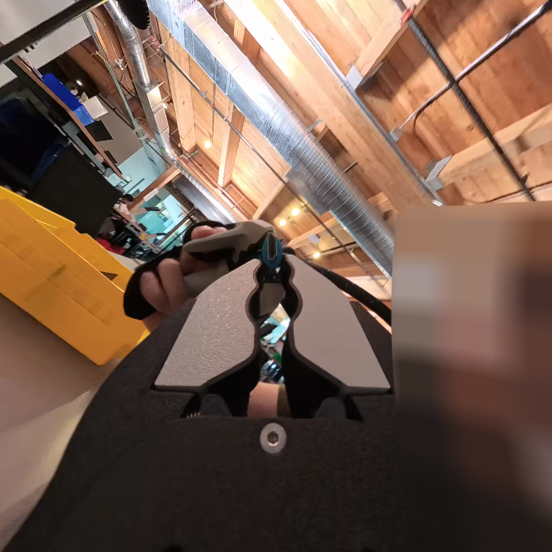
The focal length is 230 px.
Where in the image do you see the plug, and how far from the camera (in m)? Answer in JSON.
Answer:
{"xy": [271, 254], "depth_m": 0.133}

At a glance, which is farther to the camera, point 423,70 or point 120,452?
point 423,70

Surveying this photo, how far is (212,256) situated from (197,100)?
5859mm

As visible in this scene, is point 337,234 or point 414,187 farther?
point 337,234

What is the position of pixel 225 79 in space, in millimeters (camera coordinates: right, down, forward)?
(-527, -2060, 2432)

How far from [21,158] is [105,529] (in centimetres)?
339.2

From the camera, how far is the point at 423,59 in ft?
6.396

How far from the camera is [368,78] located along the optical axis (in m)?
2.190

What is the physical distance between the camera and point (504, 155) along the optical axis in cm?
167.5

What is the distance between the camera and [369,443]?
4.9cm

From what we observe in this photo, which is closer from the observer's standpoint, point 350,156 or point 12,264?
point 12,264

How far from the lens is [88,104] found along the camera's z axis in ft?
6.016

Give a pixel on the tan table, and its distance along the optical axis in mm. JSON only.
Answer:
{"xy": [38, 388], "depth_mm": 238}

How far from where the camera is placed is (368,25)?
2024 millimetres

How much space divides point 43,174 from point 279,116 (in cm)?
211.0

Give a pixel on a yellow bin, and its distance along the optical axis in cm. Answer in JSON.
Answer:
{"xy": [59, 283], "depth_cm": 32.6}

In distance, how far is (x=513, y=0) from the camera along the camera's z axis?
1.469 metres

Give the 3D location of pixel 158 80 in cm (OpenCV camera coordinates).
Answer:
(-227.2, -380.0, 449.2)

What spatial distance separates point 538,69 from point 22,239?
2.871 meters

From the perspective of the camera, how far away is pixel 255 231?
16.0 centimetres
